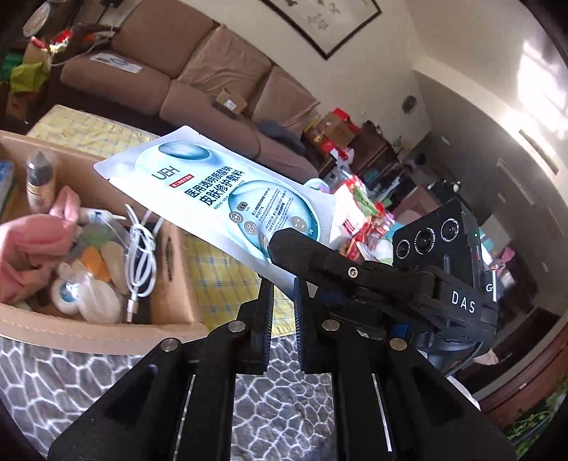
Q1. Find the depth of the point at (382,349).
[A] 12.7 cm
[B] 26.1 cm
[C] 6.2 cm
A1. [C] 6.2 cm

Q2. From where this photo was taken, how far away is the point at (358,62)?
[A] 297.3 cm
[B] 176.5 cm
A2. [B] 176.5 cm

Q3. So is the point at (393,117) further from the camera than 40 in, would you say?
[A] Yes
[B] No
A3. [A] Yes

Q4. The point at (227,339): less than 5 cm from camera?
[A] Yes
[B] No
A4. [B] No

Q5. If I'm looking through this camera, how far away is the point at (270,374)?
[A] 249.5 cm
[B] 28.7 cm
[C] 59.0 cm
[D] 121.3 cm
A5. [B] 28.7 cm

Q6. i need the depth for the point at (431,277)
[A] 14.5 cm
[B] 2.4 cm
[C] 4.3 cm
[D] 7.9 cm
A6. [D] 7.9 cm

